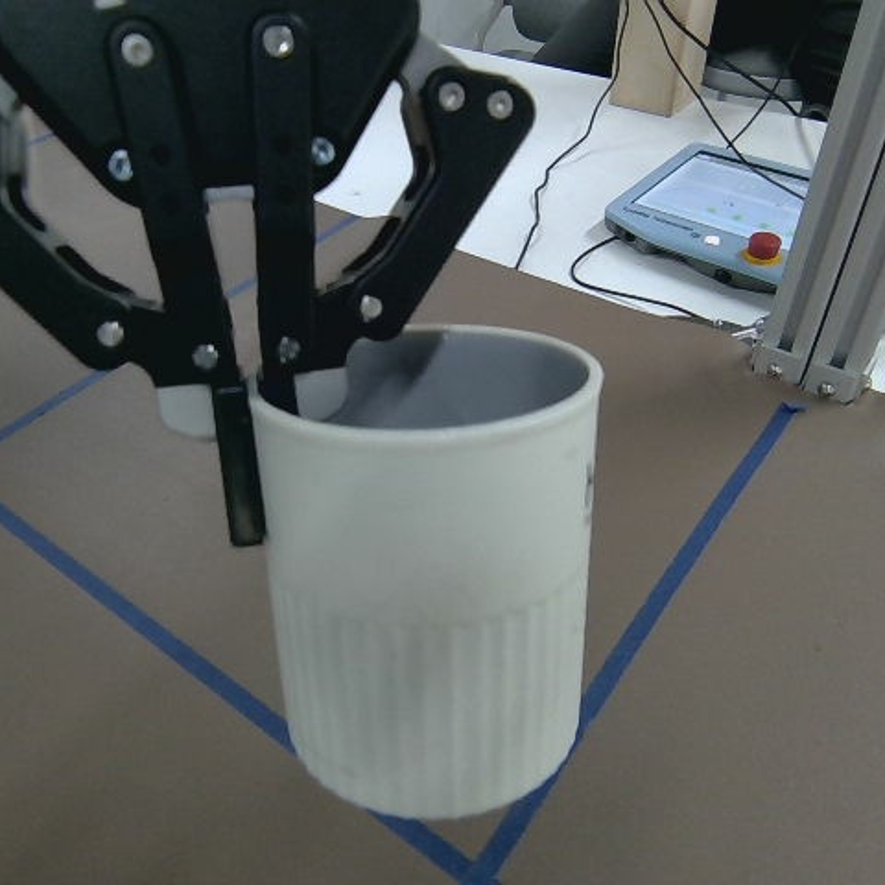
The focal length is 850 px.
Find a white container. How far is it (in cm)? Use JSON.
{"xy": [428, 507], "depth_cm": 18.1}
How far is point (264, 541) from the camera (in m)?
0.210
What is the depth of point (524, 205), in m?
0.983
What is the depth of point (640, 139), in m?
1.103
